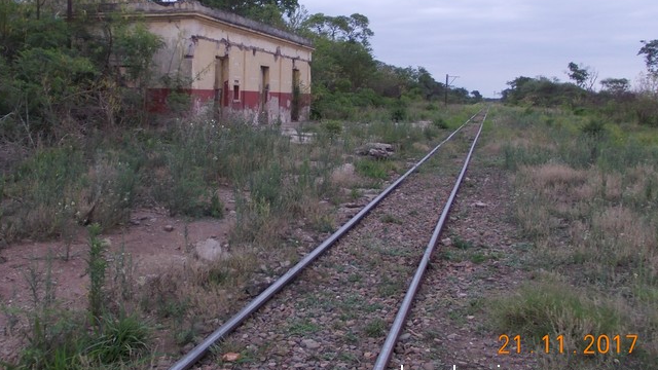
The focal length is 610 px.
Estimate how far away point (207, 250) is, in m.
7.012
